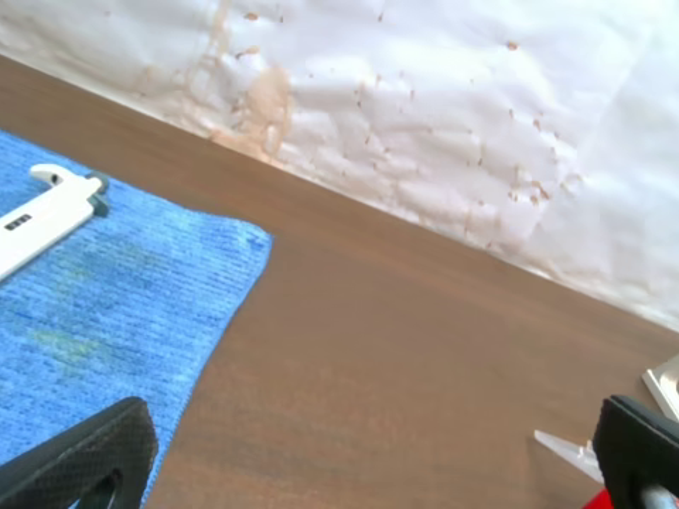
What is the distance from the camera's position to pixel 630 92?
0.539m

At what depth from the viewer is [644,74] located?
0.529 m

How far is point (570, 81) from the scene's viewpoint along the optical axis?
0.539m

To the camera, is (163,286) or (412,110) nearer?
(163,286)

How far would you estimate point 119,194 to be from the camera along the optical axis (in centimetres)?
42.5

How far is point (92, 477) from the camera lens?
0.084 meters

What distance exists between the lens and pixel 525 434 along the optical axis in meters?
0.365

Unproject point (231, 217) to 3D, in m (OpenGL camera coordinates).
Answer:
(-0.108, 0.038, -0.469)

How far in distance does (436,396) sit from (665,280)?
1.633 feet

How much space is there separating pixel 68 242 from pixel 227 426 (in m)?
0.191

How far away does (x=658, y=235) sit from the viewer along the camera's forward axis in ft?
2.023

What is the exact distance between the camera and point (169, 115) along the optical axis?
59.4 cm

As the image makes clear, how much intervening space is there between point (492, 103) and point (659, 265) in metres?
0.350

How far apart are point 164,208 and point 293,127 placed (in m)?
0.223

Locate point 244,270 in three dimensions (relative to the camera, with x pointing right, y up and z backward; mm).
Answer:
(-82, -14, -401)

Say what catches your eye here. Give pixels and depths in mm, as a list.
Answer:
- cloth [89,340]: 290 mm
- pipette [13,242]: 306 mm

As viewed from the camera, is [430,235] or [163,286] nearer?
[163,286]

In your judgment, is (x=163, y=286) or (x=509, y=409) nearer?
(x=163, y=286)
